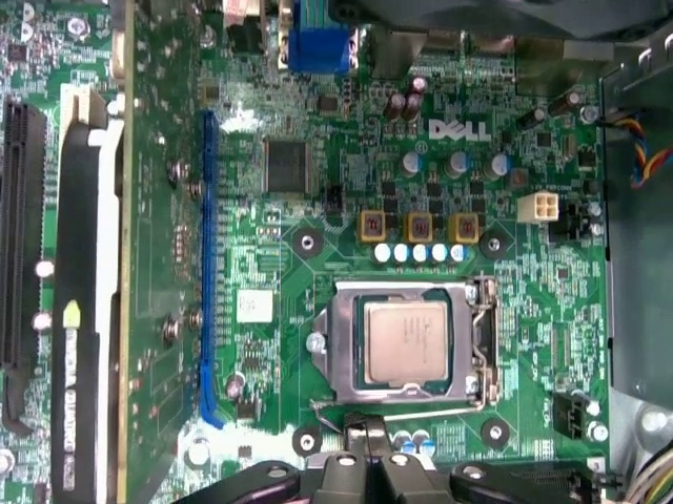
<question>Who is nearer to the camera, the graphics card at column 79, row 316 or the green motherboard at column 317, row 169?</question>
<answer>the graphics card</answer>
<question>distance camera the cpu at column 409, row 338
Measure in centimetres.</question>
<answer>roughly 15.6 cm</answer>
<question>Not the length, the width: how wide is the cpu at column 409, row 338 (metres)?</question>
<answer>roughly 0.031 m</answer>
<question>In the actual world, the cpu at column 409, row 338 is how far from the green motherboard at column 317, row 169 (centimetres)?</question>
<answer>roughly 7.4 cm</answer>
